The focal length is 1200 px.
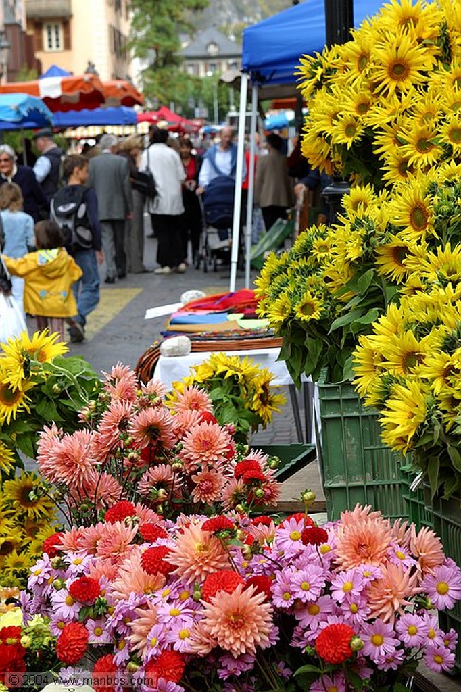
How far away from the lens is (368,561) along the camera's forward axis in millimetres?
2342

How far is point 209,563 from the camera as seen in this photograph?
2.34 metres

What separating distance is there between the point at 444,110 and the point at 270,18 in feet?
24.1

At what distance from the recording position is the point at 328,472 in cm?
311

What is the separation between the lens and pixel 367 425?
308 cm

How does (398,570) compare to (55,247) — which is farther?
(55,247)

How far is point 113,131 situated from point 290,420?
132 ft

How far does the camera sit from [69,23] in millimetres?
70938

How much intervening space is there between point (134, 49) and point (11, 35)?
30208mm

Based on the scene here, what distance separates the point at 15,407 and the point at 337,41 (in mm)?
1756

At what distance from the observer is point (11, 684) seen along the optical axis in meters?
2.65

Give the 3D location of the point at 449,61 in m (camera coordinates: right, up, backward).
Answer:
(0.59, 0.77, -3.24)

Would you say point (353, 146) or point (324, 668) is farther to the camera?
point (353, 146)

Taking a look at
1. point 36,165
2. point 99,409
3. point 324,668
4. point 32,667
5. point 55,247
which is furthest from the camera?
point 36,165

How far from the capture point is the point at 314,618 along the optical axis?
2.29 m

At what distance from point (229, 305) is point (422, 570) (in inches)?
150

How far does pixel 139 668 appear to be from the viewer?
7.58 ft

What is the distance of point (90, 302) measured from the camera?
1223 centimetres

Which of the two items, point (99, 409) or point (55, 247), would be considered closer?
point (99, 409)

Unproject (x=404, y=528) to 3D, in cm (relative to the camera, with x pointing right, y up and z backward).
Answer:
(36, -38, -248)

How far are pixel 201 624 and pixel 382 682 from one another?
395 mm

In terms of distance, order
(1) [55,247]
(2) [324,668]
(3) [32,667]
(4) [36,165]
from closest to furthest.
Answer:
(2) [324,668] < (3) [32,667] < (1) [55,247] < (4) [36,165]

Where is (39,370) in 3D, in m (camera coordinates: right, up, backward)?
(-0.57, -0.07, -3.58)
